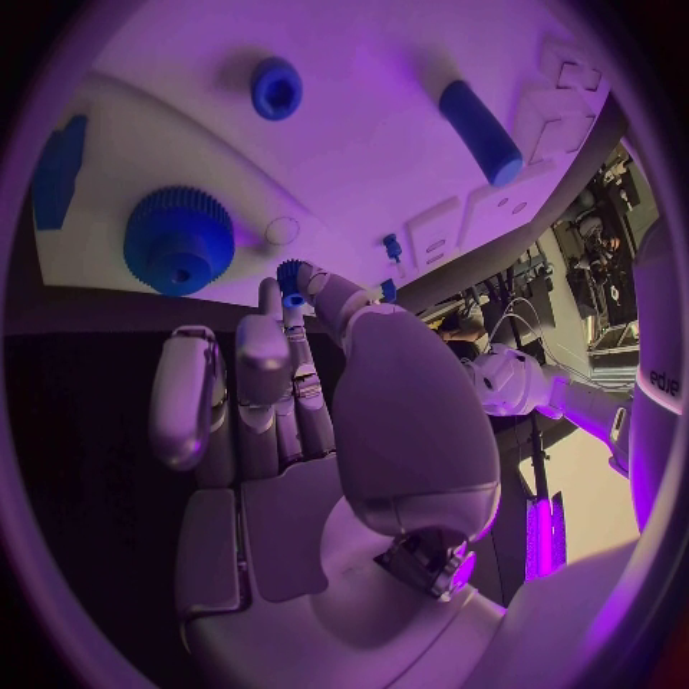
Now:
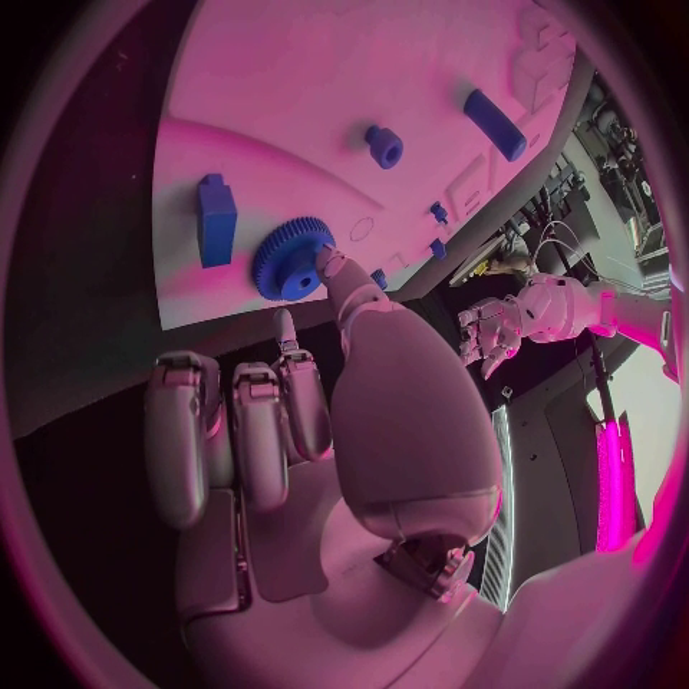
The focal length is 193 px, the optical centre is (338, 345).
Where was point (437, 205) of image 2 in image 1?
[391, 238]
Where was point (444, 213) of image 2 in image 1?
[398, 249]
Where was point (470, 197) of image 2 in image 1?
[433, 244]
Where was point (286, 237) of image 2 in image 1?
[155, 208]
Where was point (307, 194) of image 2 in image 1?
[192, 157]
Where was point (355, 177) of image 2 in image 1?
[250, 142]
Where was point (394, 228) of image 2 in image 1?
[330, 247]
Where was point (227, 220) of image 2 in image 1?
moved
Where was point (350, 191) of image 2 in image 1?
[258, 170]
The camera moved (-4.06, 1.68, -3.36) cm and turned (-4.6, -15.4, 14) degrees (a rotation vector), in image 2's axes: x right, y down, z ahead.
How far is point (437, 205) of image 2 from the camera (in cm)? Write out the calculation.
Same point in image 1: (391, 238)
Lens distortion: too large to triangulate
Estimated depth ≈ 17.2 cm
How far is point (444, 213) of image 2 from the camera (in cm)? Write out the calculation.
Same point in image 1: (398, 249)
Lens distortion: too large to triangulate
Estimated depth ≈ 17.0 cm
